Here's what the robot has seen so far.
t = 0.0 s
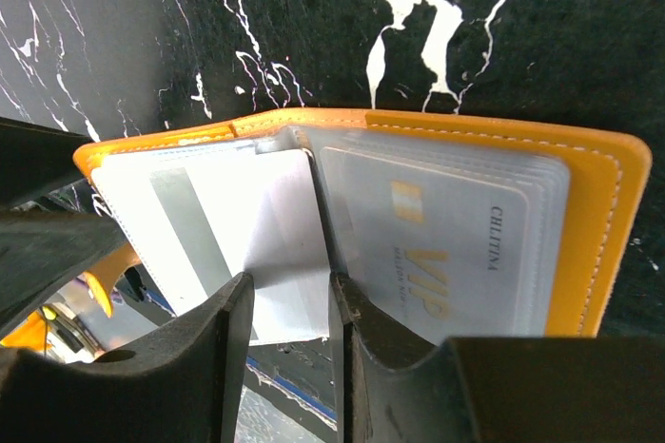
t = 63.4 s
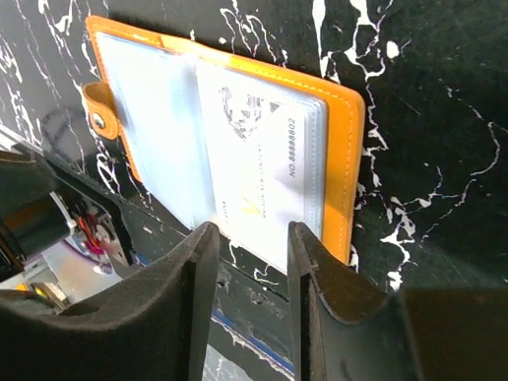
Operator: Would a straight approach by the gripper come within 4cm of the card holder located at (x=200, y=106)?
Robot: yep
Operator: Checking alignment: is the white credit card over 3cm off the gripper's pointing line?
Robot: nope
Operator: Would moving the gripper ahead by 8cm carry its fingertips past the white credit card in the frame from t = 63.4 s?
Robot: yep
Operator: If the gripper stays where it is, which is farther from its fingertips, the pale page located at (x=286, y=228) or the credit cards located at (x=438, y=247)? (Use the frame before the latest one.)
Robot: the credit cards
